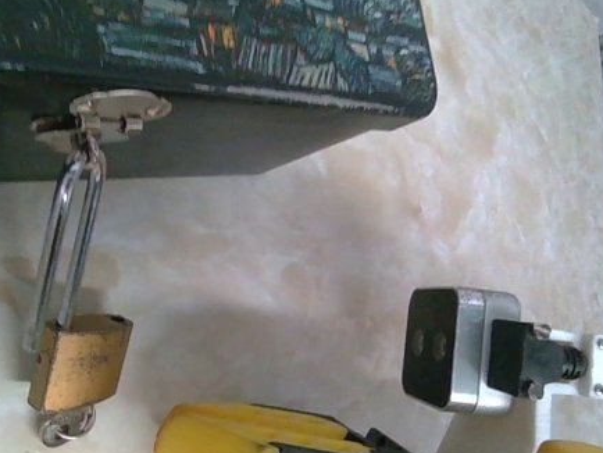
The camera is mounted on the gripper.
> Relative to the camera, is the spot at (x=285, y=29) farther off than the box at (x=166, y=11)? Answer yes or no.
Yes.
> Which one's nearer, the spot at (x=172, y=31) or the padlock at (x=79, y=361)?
spot at (x=172, y=31)
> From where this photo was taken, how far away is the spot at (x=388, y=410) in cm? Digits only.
28.4
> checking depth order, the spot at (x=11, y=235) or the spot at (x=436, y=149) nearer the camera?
spot at (x=11, y=235)
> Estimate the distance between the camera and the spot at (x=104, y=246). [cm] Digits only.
18.8
